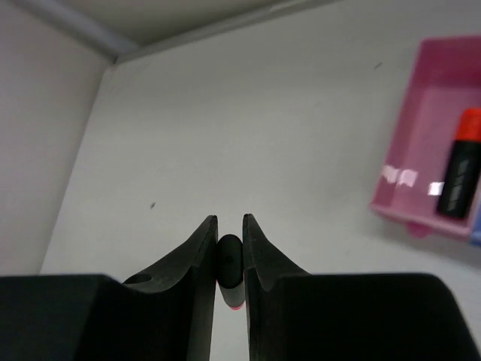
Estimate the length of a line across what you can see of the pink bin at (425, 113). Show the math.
Physical size ≈ 17.8 cm
Opposite edges: (416, 236), (466, 37)
Apparent size = sqrt((466 - 416)^2 + (236 - 37)^2) = 205 px
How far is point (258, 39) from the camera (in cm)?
49.2
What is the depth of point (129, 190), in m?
0.60
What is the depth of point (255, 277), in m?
0.07
